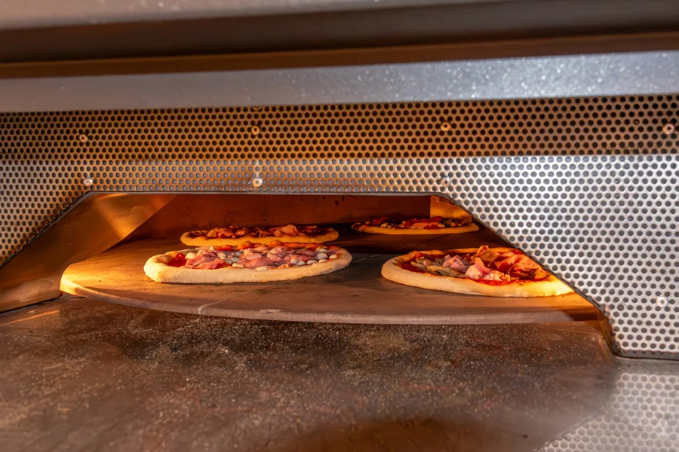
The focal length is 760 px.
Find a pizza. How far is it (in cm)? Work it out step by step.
Position in the image: (247, 264)
Edges: (144, 268), (351, 258)
Apparent size = sqrt((351 - 144)^2 + (268 - 258)^2) = 207 px
True size: about 31.6 cm
Depth = focal length * true size / apparent size = 760 * 31.6 / 207 = 116.0 cm
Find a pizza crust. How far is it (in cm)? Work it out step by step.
Position in the image: (236, 273)
Edges: (144, 272), (348, 264)
Apparent size = sqrt((348 - 144)^2 + (272 - 264)^2) = 204 px
True size: about 30.0 cm
Depth = focal length * true size / apparent size = 760 * 30.0 / 204 = 111.8 cm
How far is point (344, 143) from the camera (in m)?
0.872
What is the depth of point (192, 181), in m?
0.906
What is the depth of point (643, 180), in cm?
81.7
